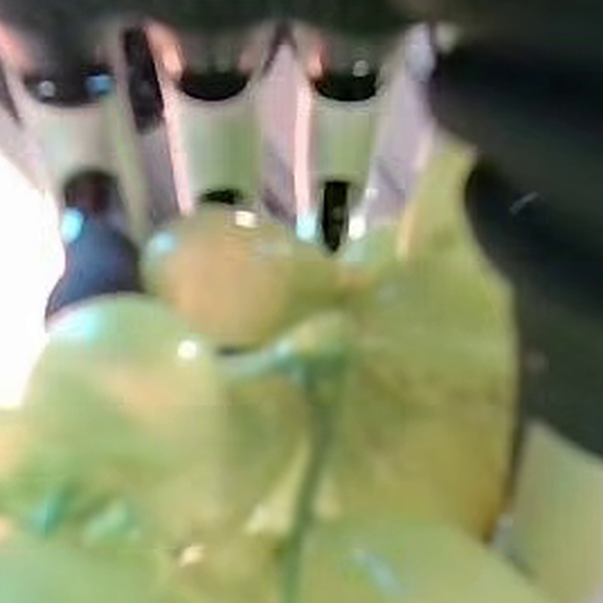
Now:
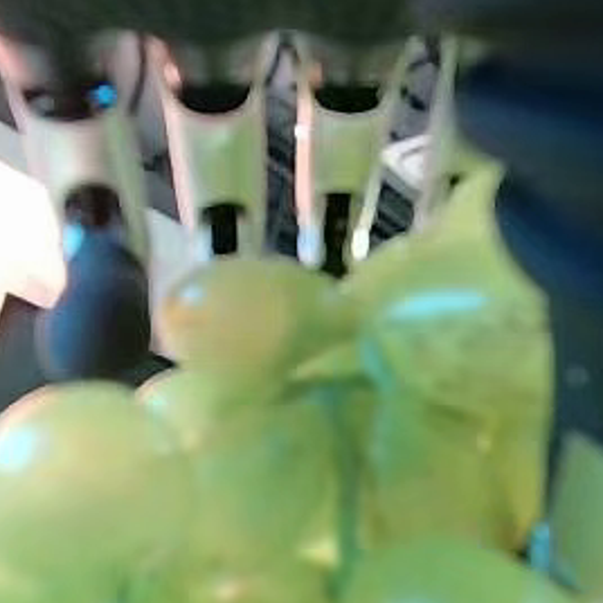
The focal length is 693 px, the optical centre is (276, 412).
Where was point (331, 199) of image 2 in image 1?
on the gripper
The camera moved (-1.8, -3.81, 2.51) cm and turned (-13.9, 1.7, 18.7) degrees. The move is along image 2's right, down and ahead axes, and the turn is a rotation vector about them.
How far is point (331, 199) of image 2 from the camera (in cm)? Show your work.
Same point in image 1: it moves with the camera, so can't triangulate
Depth ≈ 14.2 cm
